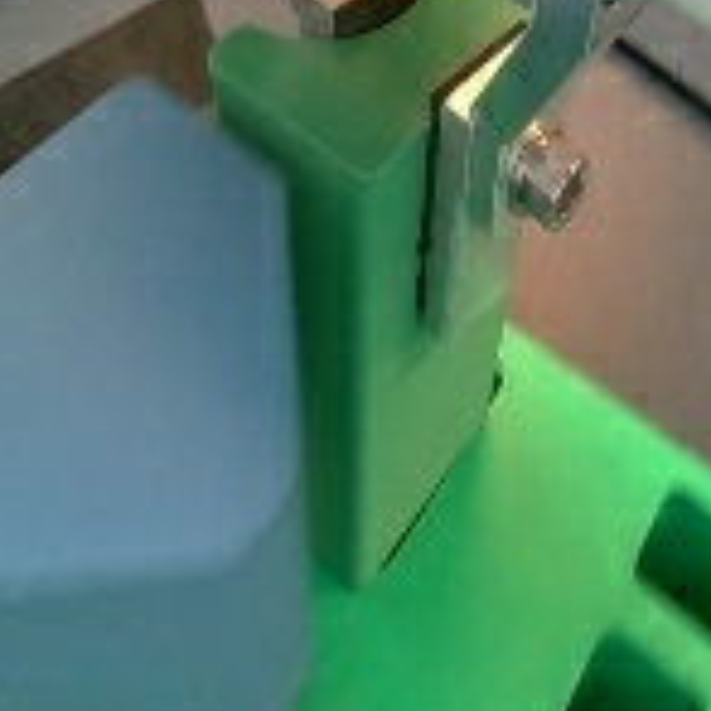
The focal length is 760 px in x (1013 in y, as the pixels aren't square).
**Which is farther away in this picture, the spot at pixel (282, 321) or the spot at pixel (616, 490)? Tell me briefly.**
The more distant is the spot at pixel (616, 490).

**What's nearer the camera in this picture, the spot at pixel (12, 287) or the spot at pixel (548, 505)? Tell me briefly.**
It looks like the spot at pixel (12, 287) is nearer.

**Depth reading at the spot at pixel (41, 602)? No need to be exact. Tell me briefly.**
Maybe 3 inches.

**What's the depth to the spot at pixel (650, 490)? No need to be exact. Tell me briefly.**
Its depth is about 8 inches.

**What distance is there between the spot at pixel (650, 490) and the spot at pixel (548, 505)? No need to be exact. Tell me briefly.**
1 inch

